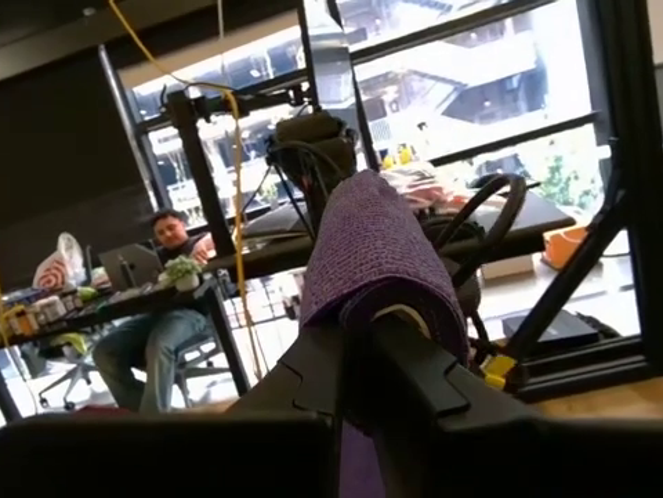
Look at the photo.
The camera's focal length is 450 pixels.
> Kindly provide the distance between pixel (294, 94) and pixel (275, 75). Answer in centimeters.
Somewhere around 217.8 cm.
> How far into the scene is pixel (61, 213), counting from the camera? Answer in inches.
124.1 in, roughly.
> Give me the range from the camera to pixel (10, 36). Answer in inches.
Estimated at 116.2 in.
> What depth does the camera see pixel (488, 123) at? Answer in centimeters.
Close to 335.4 cm.
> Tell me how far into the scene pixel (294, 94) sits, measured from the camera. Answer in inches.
The depth is 46.8 in.
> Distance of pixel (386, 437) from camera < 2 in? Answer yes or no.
No
